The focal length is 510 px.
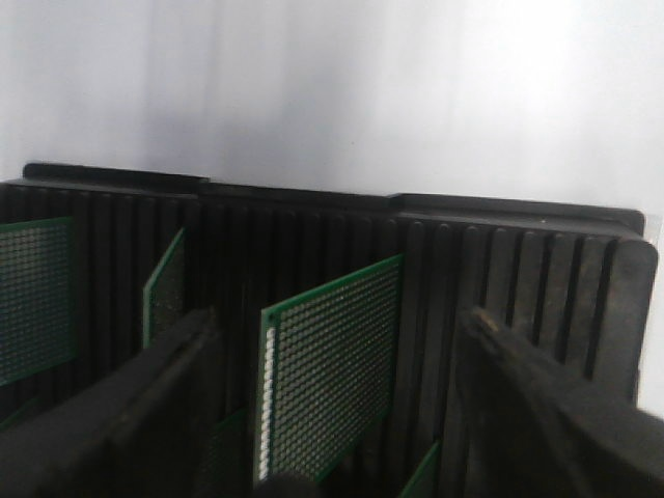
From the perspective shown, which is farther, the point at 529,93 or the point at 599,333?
the point at 529,93

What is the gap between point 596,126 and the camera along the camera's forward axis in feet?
0.655

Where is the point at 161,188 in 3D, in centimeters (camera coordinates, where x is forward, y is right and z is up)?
(22.2, -7.4, 1.7)

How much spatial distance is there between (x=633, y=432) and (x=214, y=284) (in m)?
0.160

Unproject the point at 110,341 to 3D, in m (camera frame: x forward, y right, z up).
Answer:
(0.210, -0.091, -0.046)

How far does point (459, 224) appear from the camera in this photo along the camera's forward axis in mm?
186

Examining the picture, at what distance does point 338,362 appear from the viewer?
160mm

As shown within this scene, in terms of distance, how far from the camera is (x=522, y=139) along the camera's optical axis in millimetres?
205

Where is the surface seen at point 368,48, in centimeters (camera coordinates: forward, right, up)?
(21.3, 1.5, 7.5)

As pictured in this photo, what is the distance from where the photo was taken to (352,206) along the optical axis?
202mm

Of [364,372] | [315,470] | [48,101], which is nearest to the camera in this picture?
[315,470]

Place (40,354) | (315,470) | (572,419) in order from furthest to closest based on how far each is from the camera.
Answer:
1. (40,354)
2. (315,470)
3. (572,419)

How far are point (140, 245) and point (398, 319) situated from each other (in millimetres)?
106

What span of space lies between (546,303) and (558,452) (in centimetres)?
11.6

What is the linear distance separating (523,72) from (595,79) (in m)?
0.026

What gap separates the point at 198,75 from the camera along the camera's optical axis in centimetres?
22.7

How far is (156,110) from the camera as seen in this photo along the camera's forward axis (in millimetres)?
231

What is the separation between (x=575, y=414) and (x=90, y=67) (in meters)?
0.239

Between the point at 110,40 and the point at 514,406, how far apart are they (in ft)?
0.746

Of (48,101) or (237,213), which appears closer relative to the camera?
(237,213)

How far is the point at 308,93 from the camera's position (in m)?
0.219

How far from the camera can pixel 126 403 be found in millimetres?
78

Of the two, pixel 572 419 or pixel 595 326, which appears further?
pixel 595 326
